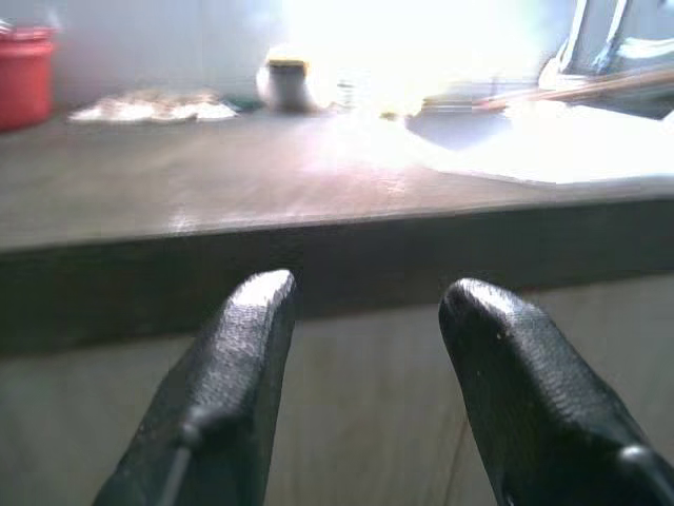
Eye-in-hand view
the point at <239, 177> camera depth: 36.7 centimetres.
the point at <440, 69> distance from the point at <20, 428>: 84.4 centimetres.
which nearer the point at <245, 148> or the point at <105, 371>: The point at <105, 371>.
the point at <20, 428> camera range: 31.7 centimetres.
